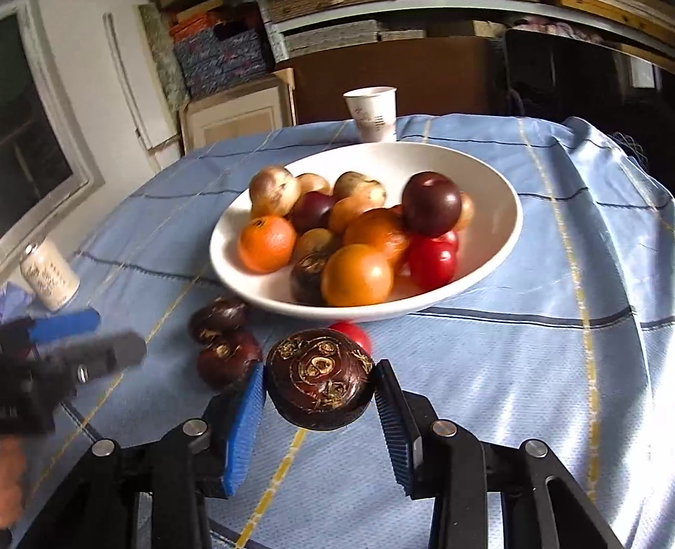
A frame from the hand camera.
[request] The spot at (525, 164) vs the spot at (123, 346): is the first one nearer the camera?
[reply] No.
[request] The spot at (320, 263) vs the spot at (425, 106): is the first one nearer the camera?
[reply] Yes.
[request] The spot at (256, 512) vs the spot at (290, 454): is the first one nearer the camera?
[reply] Yes.
[request] Estimate the distance between the camera and the spot at (178, 44). I need it in centimeters.
[reply] Roughly 119.9 cm.
[request] How far from the spot at (425, 106) is the spot at (123, 346)? I need it in centimeters.
[reply] Roughly 125.7 cm.
[request] How far is the spot at (320, 263) to the spot at (525, 164)? I need it in centimeters.
[reply] Roughly 30.9 cm.
